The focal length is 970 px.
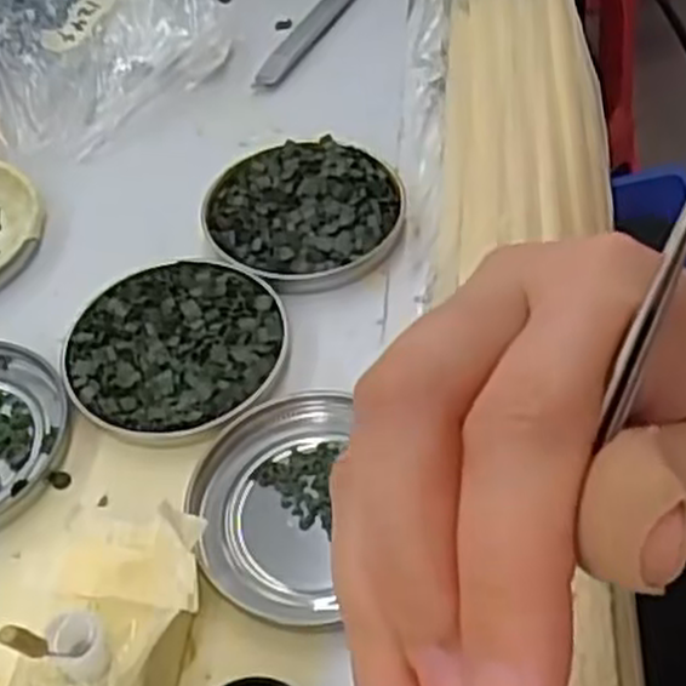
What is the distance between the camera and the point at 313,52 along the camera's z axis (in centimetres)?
46.7

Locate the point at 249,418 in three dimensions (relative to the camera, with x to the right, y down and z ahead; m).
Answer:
(-0.031, 0.025, 0.321)

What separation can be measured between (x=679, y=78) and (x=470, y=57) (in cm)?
116.7

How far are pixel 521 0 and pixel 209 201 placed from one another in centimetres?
20.2

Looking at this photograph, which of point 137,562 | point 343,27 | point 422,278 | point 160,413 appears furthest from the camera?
point 343,27

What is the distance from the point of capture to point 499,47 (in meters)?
0.450

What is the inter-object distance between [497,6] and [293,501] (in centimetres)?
28.7

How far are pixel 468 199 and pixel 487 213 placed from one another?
0.011 meters

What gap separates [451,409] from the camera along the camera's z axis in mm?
149

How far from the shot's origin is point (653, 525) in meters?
0.127

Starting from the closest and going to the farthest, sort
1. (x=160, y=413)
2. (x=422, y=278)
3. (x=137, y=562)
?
1. (x=137, y=562)
2. (x=160, y=413)
3. (x=422, y=278)

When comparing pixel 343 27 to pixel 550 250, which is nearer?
pixel 550 250

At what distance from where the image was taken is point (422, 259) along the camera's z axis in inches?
14.71

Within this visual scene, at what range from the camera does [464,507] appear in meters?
0.143

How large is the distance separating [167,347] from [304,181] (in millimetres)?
91

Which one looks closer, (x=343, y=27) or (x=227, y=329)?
(x=227, y=329)

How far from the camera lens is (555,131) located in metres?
0.414

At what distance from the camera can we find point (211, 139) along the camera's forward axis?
42.9cm

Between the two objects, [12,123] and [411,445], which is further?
[12,123]

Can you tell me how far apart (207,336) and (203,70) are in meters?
0.161

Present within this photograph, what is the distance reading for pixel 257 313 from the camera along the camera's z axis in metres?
0.352

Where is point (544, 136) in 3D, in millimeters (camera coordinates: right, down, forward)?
(86, -88, 411)

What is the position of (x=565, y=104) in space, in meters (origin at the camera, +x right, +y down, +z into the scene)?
(0.098, -0.105, 0.425)
